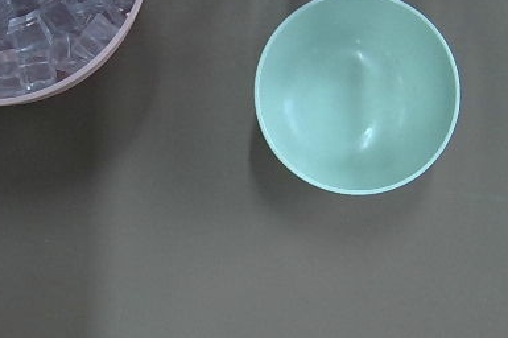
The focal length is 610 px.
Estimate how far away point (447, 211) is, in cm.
45.6
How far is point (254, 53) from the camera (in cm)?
45.9
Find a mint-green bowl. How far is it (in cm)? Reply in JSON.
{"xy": [358, 79], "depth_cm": 45.0}
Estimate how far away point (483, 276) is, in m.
0.454
